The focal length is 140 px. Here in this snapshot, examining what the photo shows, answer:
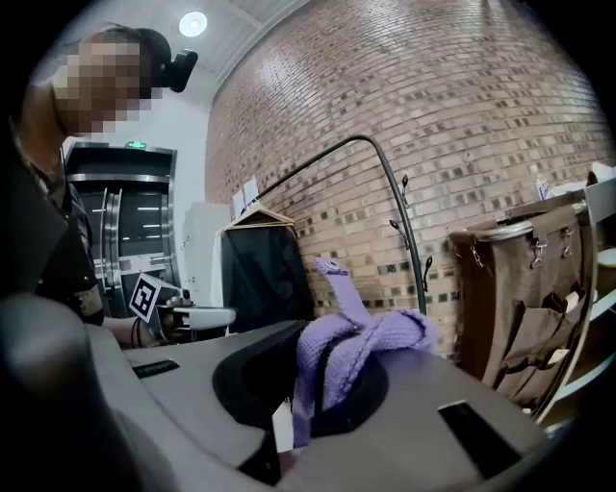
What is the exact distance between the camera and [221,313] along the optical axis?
0.645 feet

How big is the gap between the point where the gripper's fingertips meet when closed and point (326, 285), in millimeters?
833

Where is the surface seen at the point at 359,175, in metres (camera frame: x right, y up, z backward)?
(0.280, 0.388, -0.729)

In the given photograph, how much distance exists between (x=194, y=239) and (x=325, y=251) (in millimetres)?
1269

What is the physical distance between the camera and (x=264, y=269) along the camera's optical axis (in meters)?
0.828

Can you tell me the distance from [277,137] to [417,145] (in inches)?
41.02

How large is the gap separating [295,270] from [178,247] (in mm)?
2025

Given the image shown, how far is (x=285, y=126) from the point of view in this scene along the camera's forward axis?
1001mm

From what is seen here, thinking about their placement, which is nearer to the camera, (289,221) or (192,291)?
(289,221)

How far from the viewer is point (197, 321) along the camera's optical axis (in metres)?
0.176

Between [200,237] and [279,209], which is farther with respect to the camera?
[200,237]

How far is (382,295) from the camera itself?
0.708 metres

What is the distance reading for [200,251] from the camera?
4.055 ft

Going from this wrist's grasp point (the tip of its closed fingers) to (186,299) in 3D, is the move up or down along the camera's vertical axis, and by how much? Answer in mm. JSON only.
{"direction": "down", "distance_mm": 46}

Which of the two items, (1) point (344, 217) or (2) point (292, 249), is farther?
(2) point (292, 249)

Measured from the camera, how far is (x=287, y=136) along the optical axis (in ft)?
3.271

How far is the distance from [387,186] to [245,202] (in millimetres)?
1248

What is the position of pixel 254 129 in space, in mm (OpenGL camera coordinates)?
(-567, 1236, -1243)

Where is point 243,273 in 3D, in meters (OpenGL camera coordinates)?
(-0.362, -0.152, -0.762)

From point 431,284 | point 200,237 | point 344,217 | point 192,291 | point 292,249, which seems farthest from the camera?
point 192,291

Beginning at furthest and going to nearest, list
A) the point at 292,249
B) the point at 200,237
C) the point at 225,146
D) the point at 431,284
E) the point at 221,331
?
the point at 225,146 > the point at 200,237 > the point at 292,249 > the point at 431,284 > the point at 221,331

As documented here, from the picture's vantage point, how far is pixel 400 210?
443mm

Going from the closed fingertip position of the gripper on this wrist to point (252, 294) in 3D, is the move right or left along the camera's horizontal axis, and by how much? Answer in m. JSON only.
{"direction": "left", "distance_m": 0.301}

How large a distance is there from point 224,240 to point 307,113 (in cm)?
108.3

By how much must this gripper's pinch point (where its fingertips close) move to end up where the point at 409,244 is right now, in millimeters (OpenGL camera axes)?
(347, 58, -326)

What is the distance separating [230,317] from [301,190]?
90.9 centimetres

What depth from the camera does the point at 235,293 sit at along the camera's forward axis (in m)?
0.724
